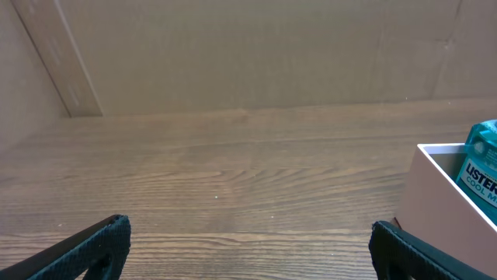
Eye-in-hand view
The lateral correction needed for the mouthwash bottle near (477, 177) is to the right.
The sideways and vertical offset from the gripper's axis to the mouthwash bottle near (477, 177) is 20 cm to the right and 6 cm down.
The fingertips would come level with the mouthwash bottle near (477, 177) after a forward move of 12 cm.
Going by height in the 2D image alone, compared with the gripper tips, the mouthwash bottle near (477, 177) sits higher.
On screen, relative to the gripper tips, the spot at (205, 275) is lower.
